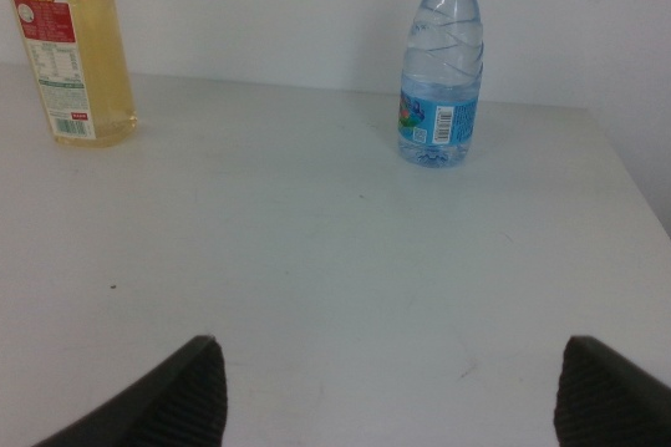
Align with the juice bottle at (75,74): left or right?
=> left
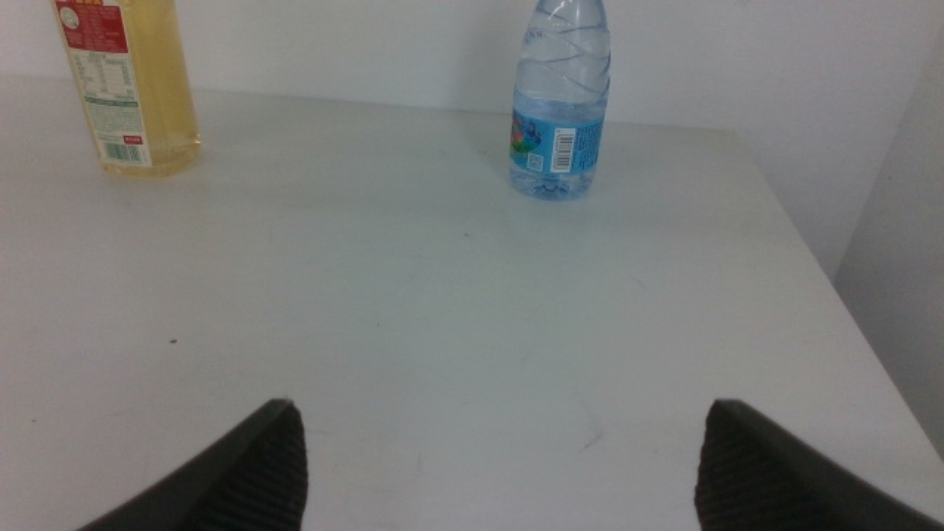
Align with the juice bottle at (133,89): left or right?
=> left
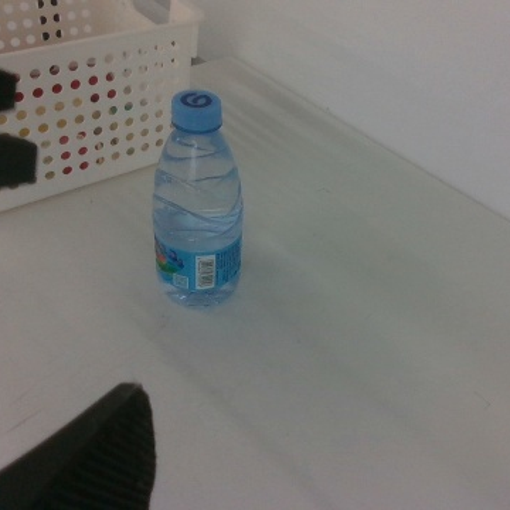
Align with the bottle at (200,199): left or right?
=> left
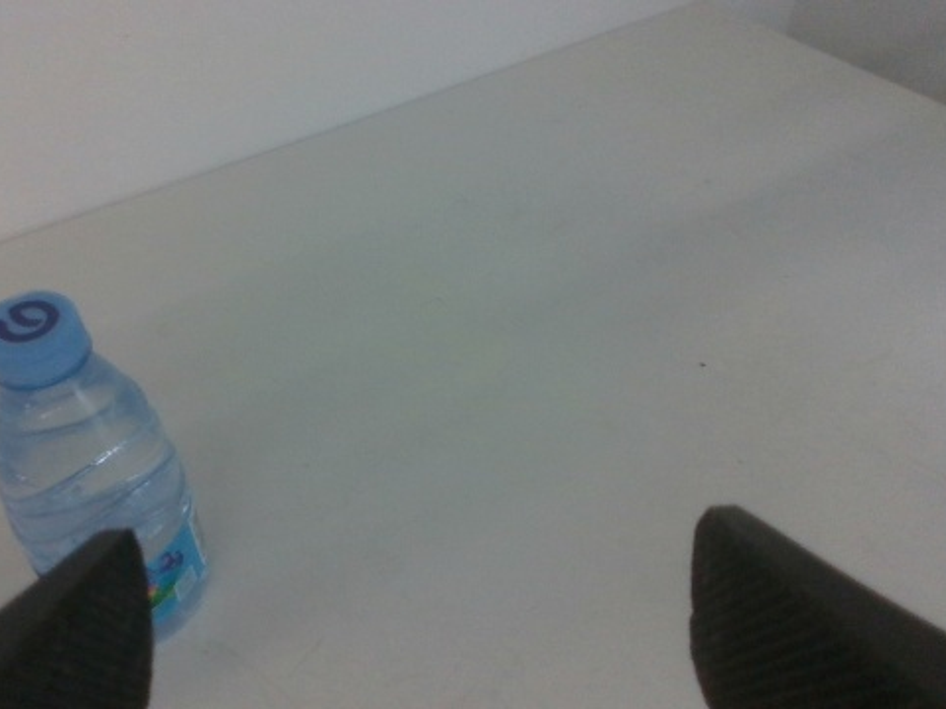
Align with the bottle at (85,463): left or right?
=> left
